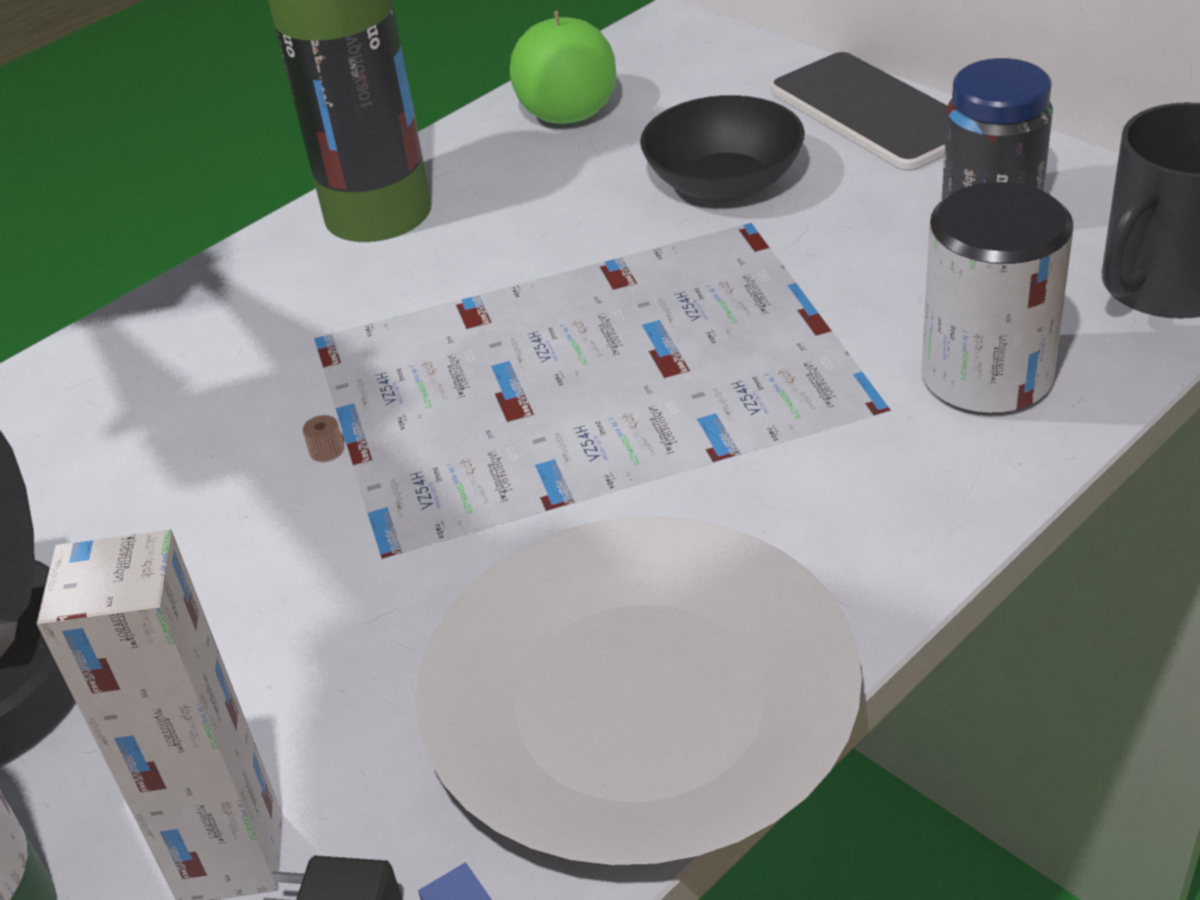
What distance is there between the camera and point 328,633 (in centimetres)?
79.0

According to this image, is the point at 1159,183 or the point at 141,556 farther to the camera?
the point at 1159,183

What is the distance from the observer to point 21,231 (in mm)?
2703

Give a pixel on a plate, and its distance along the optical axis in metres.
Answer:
(638,690), 0.739 metres

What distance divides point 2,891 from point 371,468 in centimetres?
32.0

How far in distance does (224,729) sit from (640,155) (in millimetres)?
607

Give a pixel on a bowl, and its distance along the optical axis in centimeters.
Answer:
[722,145], 109.2 centimeters

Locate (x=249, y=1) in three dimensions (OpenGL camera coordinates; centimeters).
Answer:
(-74.9, 95.8, -331.2)

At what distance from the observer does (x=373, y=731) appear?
74.0cm

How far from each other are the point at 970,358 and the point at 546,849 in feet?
1.192

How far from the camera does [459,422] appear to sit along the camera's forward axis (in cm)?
90.5

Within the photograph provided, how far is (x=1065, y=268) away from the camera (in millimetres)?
817

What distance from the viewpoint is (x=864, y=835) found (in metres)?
1.640

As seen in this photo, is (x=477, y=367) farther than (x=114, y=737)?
Yes

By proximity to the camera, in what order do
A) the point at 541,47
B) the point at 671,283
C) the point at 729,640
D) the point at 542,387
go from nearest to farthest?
1. the point at 729,640
2. the point at 542,387
3. the point at 671,283
4. the point at 541,47

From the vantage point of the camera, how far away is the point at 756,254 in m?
1.002

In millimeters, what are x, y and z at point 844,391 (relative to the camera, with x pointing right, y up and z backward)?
(141, 34, -893)

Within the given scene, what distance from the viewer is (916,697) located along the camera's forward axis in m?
1.581

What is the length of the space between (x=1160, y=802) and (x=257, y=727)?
0.942 meters
